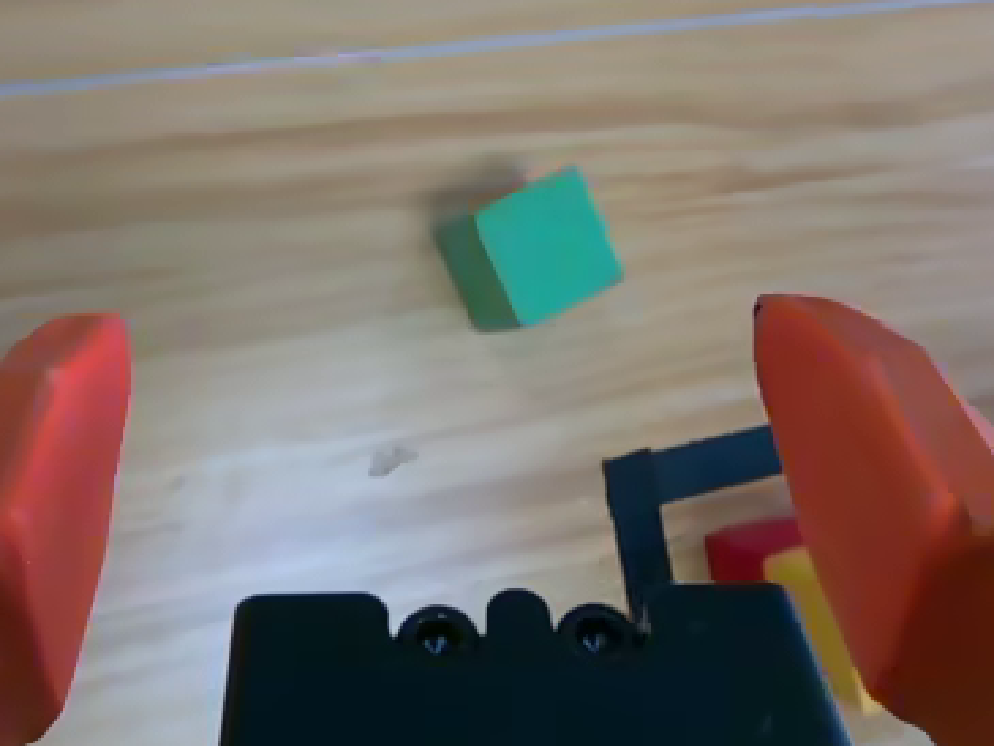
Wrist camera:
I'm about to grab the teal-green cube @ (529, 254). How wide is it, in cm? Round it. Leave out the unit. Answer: 5
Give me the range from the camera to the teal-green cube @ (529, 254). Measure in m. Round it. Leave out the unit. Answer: 0.34
